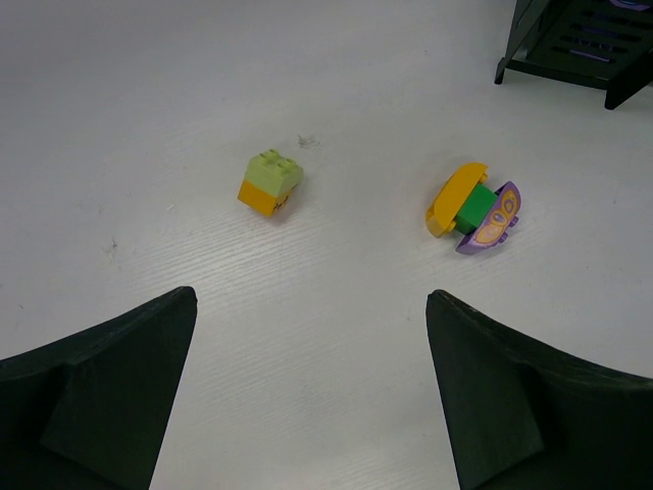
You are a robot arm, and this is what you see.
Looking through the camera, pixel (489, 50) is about 366 mm away.
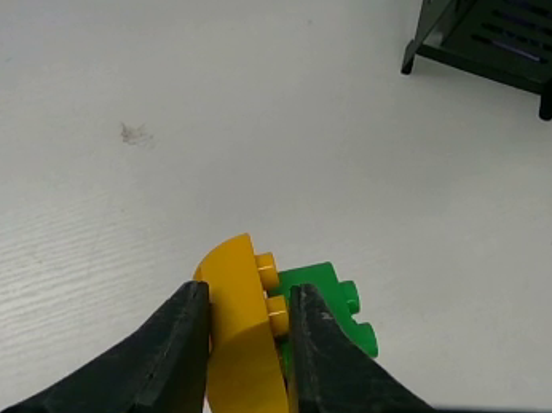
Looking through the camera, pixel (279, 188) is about 379 mm away.
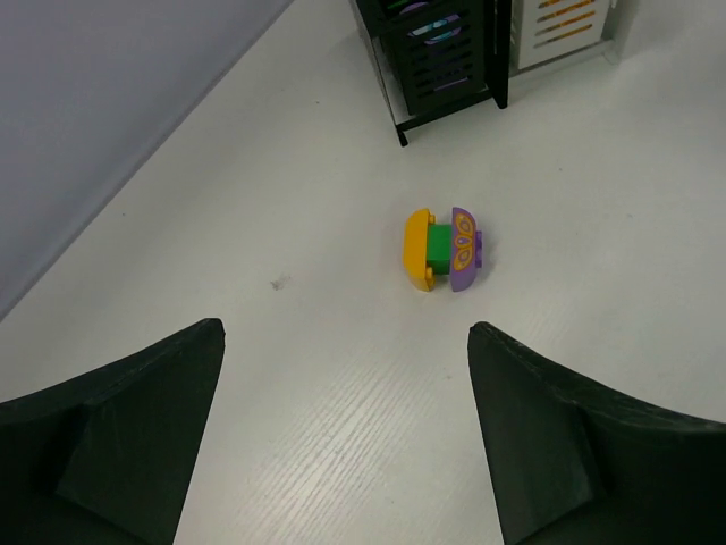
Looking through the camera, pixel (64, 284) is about 494 mm away.
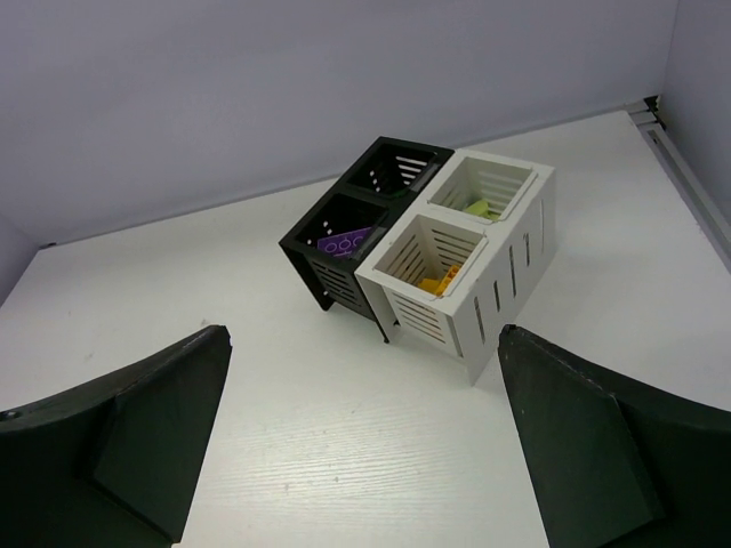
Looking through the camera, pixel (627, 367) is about 410 mm away.
